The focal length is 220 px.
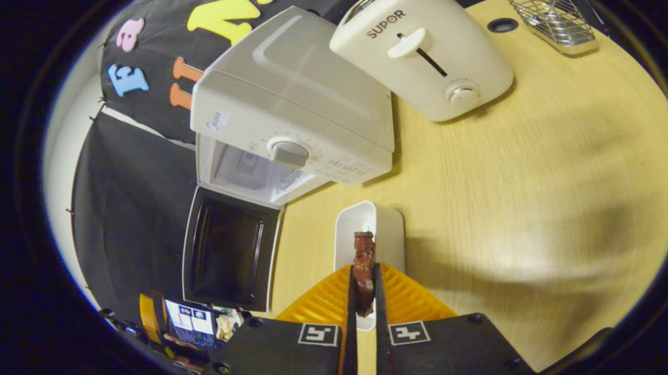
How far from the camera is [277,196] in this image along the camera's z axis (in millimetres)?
513

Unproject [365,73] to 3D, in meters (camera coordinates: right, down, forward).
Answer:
(0.043, -0.191, 0.276)

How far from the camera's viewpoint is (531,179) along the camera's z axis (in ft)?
0.399

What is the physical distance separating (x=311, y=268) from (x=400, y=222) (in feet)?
0.752

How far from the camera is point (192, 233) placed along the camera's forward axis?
0.443 m

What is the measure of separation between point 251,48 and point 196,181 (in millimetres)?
1072

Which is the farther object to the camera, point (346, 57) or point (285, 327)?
point (346, 57)

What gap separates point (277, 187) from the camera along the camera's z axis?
53.7cm

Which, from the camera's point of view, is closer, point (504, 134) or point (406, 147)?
point (504, 134)

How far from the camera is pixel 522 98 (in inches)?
5.37

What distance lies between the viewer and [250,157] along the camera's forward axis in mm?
573

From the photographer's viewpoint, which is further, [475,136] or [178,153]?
[178,153]

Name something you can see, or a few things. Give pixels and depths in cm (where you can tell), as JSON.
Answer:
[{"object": "wire rack", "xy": [549, 5]}, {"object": "small white tray", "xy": [371, 224]}, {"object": "microwave", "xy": [290, 110], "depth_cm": 18.2}, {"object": "toaster", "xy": [424, 45], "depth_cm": 11.7}]

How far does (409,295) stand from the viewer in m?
0.093

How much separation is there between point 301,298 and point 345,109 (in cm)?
20.7

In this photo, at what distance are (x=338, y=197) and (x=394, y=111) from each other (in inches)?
7.33

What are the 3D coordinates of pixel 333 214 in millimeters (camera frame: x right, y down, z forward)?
(-1, 52, 363)

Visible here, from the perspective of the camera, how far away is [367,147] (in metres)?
0.227
